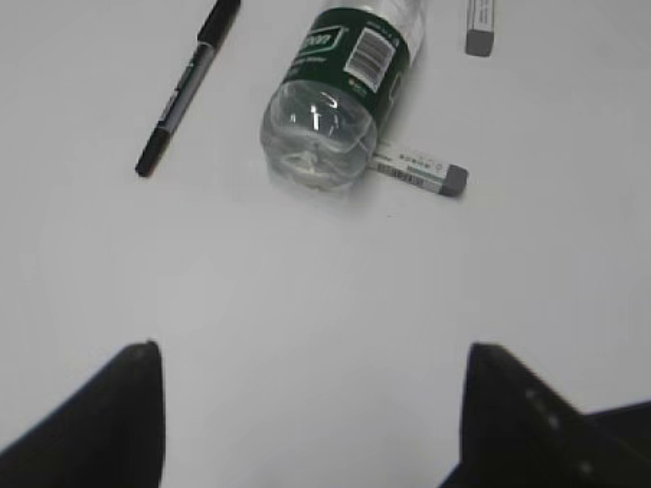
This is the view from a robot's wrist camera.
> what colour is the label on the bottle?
The bottle's label is mostly dark green.
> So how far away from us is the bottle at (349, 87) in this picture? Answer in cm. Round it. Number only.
34
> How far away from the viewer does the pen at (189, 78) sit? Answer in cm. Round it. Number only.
40
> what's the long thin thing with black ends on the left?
It's a pen.
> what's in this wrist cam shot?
A white tabletop with a clear plastic bottle, a pen and two small grey-ended sticks that look like erasers in paper sleeves, with dark gripper fingers at the bottom edge.
